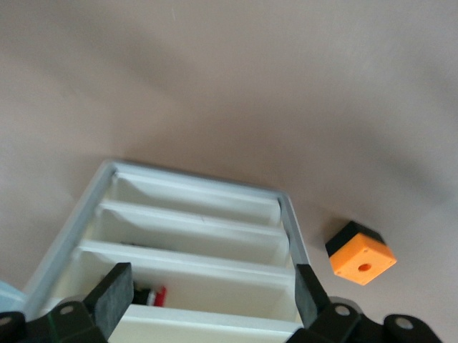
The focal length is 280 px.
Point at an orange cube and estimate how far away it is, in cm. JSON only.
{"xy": [358, 251], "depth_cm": 44.8}
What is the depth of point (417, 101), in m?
0.367
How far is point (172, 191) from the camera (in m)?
0.424
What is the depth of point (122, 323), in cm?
25.3
